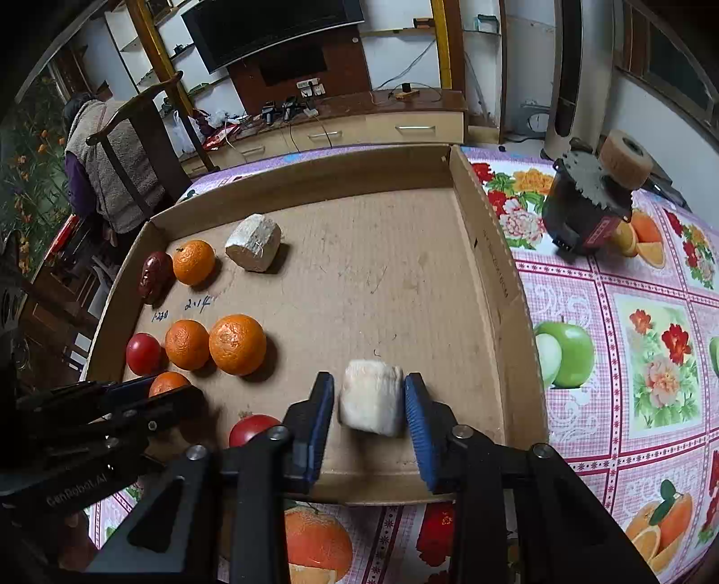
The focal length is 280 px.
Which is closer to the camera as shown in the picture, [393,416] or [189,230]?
[393,416]

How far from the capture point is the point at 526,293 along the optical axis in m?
0.149

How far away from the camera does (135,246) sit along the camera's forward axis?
19.5 centimetres

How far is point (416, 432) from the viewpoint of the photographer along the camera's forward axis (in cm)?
8.7

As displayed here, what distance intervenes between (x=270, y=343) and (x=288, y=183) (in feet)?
0.421

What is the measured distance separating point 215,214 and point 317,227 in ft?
0.364

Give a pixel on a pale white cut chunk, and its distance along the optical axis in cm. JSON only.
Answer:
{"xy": [371, 403], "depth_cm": 10.6}

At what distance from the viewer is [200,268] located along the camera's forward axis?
17.7 centimetres

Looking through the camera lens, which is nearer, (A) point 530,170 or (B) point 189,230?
(A) point 530,170

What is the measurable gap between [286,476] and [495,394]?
104 mm

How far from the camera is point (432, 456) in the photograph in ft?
0.233

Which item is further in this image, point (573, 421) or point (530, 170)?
point (530, 170)

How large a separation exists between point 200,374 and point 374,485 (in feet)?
0.419

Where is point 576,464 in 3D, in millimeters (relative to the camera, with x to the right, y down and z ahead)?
(108, 80, 94)

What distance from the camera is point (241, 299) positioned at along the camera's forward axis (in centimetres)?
17.4

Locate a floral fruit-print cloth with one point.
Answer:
[629, 360]

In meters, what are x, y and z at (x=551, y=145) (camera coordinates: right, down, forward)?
(1.179, -1.044, 1.245)

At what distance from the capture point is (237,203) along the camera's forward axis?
8.28 inches

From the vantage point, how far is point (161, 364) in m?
0.163
